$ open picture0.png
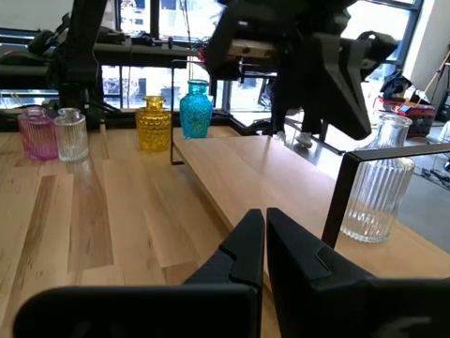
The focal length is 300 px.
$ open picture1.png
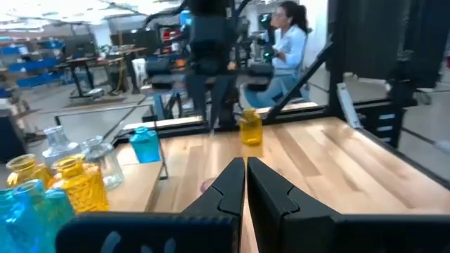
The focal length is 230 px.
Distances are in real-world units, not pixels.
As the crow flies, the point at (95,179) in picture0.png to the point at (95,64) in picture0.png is 0.258 m.
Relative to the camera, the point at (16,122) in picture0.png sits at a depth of 0.640 m.
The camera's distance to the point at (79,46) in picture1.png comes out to 4.629 m.
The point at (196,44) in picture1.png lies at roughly 0.293 m from the camera.
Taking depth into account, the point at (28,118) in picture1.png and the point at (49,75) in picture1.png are 1.057 m apart.
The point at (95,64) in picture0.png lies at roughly 0.605 m from the camera.
